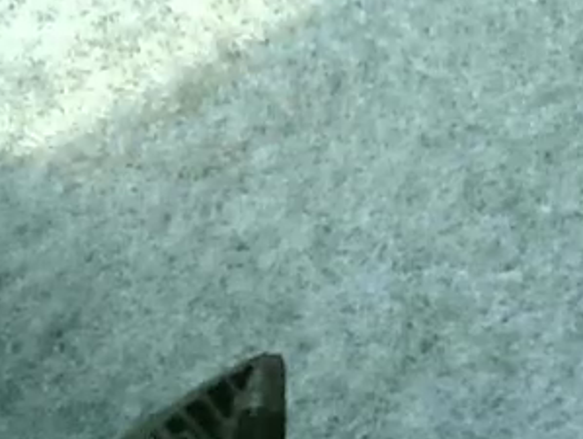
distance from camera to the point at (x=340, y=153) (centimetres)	16.1
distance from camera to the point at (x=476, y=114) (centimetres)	15.7
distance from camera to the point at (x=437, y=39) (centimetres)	16.3
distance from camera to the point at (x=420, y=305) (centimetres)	15.0
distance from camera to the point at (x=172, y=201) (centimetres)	16.6
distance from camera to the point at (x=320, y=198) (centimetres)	15.9
